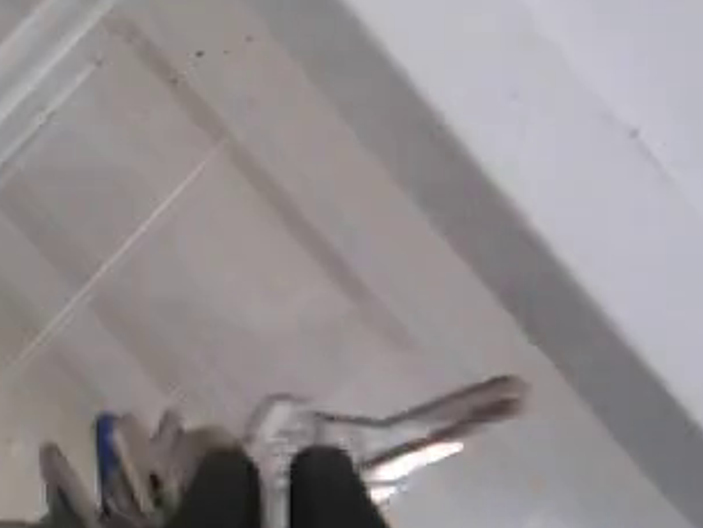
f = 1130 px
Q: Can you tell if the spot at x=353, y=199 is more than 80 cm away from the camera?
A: no
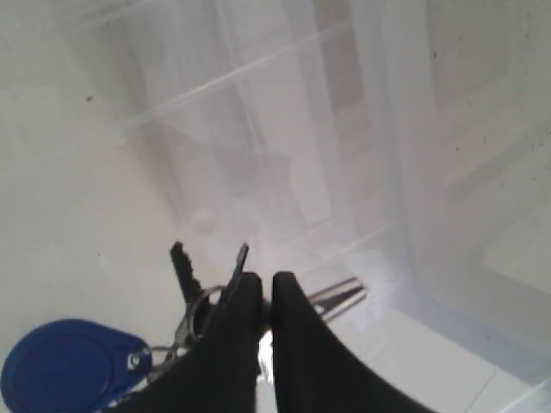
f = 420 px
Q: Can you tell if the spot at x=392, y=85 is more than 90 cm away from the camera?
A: no
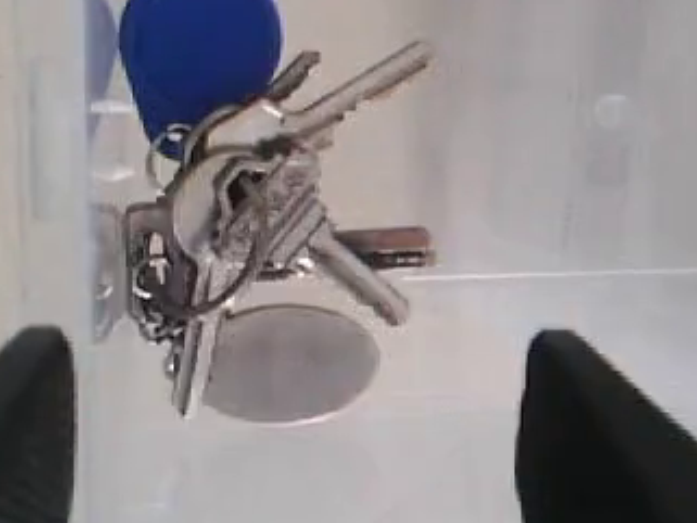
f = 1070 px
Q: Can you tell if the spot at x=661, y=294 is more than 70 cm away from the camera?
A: no
